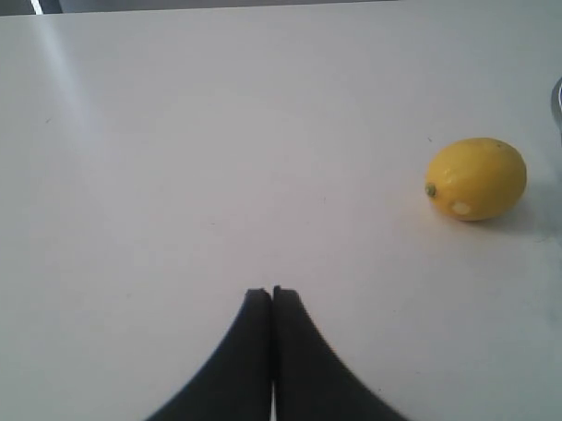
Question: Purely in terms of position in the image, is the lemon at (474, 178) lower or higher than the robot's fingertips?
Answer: higher

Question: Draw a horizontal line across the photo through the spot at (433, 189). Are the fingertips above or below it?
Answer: below

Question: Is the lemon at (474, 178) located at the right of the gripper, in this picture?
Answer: yes

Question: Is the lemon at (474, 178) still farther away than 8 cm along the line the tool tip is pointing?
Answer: yes

